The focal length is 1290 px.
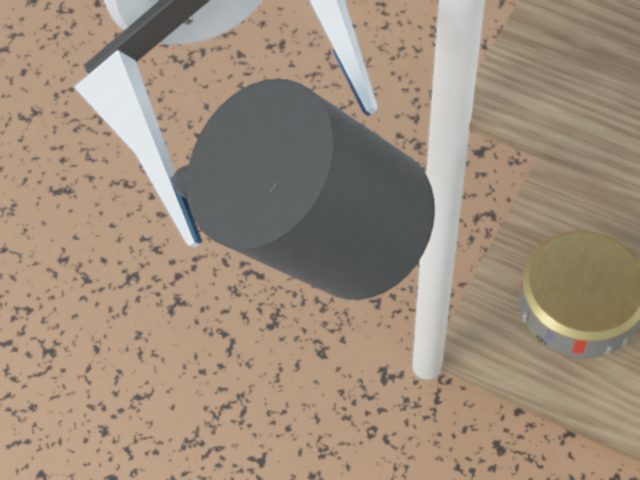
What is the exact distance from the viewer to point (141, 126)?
0.580 meters

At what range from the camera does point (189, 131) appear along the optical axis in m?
0.994

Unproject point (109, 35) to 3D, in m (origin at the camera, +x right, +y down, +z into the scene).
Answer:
(-0.171, -0.166, 1.047)

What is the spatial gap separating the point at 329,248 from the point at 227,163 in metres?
0.051

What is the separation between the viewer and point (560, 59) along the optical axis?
657 millimetres

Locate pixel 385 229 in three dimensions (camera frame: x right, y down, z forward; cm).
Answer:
(2.6, -0.4, 50.4)

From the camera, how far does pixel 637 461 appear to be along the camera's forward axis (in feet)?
2.770

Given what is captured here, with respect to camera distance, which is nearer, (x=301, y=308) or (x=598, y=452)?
(x=598, y=452)

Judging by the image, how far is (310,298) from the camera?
0.915 metres

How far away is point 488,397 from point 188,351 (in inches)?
8.22

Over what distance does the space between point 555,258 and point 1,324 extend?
39.0 cm

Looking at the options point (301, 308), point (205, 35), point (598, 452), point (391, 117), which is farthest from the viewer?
point (391, 117)

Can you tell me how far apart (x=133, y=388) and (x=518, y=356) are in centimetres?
26.4

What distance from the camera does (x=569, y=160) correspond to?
2.049 ft

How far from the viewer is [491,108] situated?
0.642 meters

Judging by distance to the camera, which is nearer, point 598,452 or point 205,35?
point 205,35

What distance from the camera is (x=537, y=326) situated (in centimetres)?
86.8
